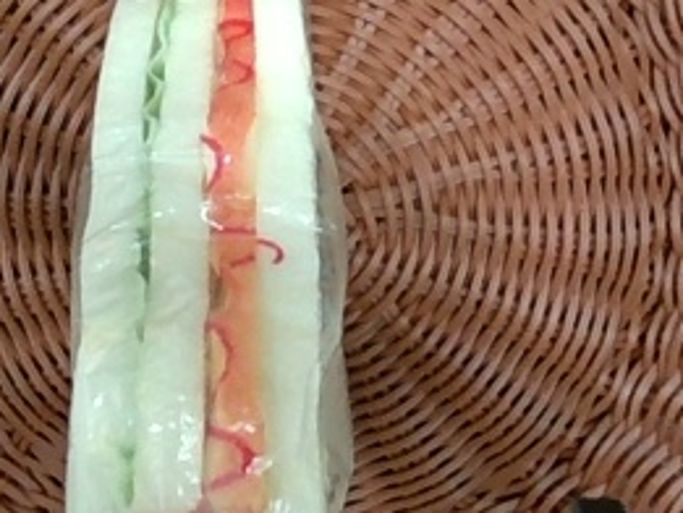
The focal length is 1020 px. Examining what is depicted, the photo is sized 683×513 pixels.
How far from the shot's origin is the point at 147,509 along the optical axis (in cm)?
18.5

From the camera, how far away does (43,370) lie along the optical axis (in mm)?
299

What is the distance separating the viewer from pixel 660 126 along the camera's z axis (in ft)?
0.927

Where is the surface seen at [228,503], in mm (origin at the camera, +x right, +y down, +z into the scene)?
(-20, 44, 187)

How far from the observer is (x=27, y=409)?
29.9cm

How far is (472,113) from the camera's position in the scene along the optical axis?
0.276m

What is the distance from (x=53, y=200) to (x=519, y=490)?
160 mm

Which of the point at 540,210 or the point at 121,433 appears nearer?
the point at 121,433

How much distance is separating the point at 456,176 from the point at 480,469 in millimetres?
89

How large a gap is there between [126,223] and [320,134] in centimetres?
4.9

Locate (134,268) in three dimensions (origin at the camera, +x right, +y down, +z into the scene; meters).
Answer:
(-0.042, 0.002, 0.209)

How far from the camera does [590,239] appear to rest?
11.21 inches

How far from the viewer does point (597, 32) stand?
10.78 inches

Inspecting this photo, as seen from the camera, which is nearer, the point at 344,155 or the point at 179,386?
the point at 179,386

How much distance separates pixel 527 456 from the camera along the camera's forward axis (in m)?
0.303

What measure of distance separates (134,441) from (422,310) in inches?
4.64

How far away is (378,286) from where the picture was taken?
0.288 meters

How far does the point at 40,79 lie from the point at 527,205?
0.456 ft

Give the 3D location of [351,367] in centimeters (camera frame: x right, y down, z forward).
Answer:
(0.3, 3.1, 29.4)

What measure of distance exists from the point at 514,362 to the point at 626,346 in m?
0.033
